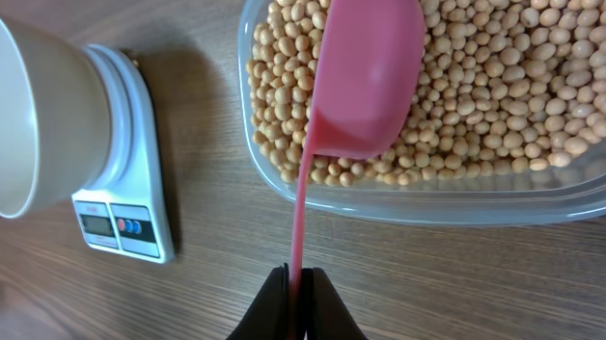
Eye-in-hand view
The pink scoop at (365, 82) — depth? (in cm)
10.7 centimetres
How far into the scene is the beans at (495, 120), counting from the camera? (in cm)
13.3 centimetres
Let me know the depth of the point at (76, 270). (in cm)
43.1 centimetres
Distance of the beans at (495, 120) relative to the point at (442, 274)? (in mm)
100 millimetres
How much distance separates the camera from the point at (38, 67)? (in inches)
8.4 inches
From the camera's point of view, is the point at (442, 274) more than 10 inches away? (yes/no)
no
